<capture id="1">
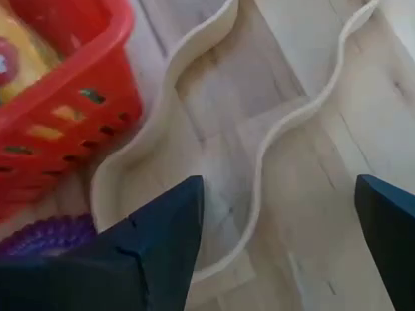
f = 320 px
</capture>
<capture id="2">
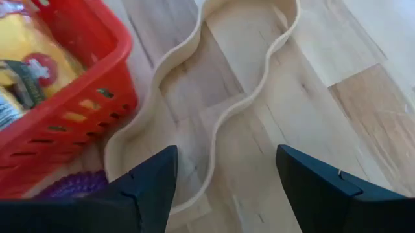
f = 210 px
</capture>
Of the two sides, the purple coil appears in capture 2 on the left.
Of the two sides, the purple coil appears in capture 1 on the left.
